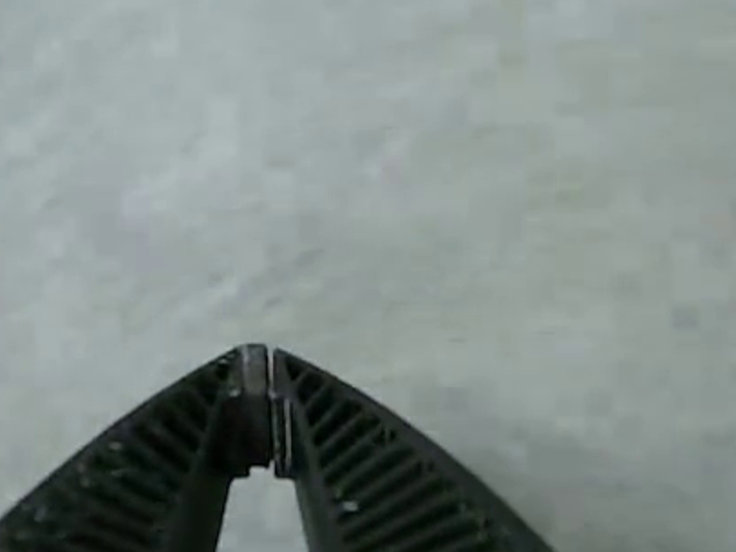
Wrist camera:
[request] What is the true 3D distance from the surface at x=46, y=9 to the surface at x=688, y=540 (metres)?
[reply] 0.213
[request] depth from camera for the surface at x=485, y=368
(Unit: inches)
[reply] 8.2
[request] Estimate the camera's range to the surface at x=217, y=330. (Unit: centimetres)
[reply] 20.2
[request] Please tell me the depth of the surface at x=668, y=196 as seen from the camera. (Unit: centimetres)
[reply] 22.8
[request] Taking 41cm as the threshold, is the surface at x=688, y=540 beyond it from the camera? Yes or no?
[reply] no
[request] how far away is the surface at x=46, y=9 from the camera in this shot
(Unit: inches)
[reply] 8.6
